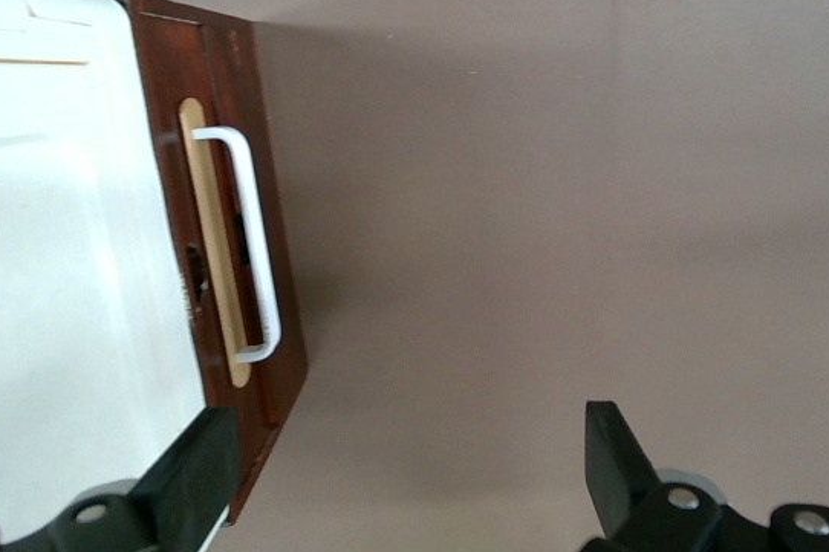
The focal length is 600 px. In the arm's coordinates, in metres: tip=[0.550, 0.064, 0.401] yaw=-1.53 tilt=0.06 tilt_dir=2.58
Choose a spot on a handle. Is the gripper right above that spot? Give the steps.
Handle: at (259, 248)
Spot straight below the gripper: (448, 160)
Offset right in the picture ≈ -0.128 m
Offset up in the picture ≈ -0.036 m
Picture right, in the arm's axes = (cos(yaw), sin(yaw)) = (cos(-1.53), sin(-1.53)) = (0.041, -0.999)
Picture up, in the arm's axes = (-sin(yaw), cos(yaw)) = (0.999, 0.041)
Move = offset right × picture right + offset up × picture up = -0.128 × (0.041, -0.999) + (-0.036) × (0.999, 0.041) = (-0.041, 0.126) m
Target = tip + move = (0.550, 0.064) + (-0.041, 0.126) = (0.509, 0.190) m
Length of the move = √((-0.041)² + 0.126²) = 0.133 m
Lined up (within 0.02 m)? 0.133 ≥ 0.02, so no
